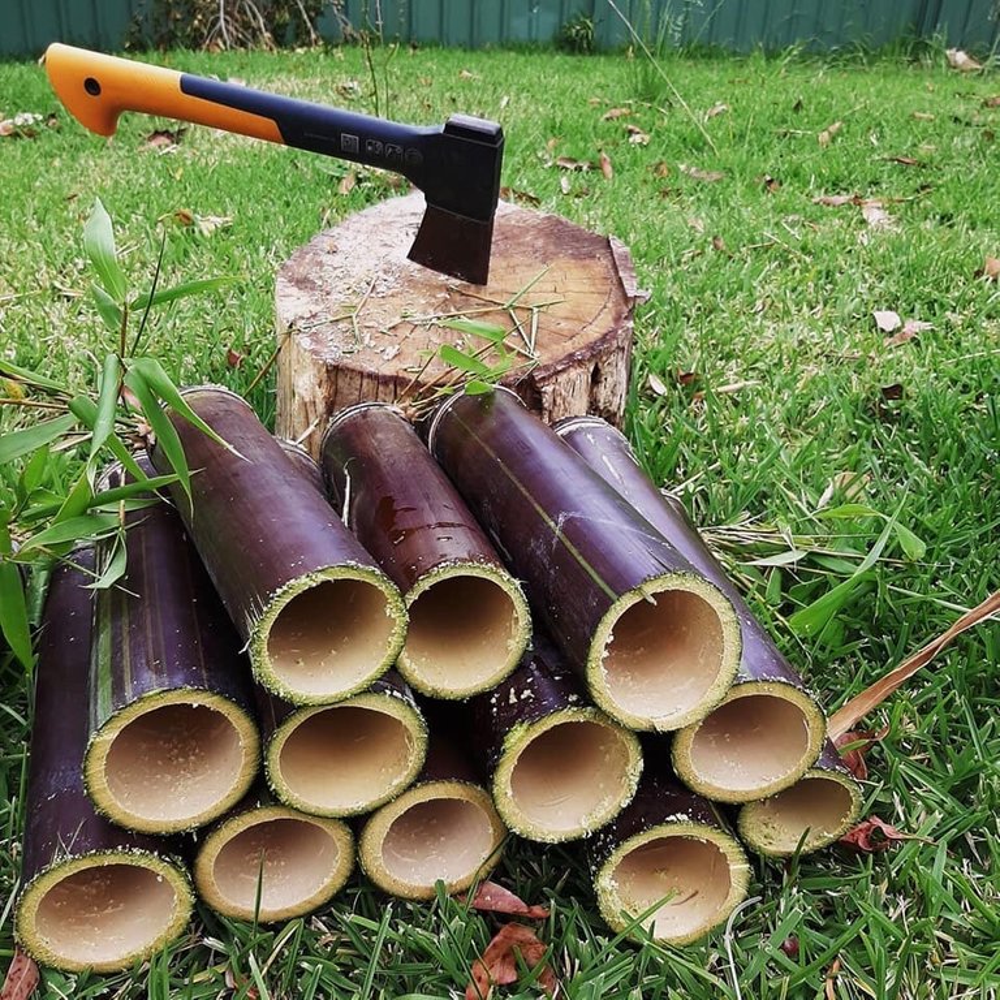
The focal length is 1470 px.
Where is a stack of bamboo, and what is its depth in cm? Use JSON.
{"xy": [401, 686], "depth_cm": 78.9}
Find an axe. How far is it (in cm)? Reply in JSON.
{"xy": [314, 129], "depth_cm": 104.5}
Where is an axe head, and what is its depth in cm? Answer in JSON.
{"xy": [460, 199], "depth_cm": 105.8}
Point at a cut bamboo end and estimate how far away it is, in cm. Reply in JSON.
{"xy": [103, 910], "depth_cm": 79.6}
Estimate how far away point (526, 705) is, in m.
0.795
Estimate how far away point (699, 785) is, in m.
0.810
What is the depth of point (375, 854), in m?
0.810
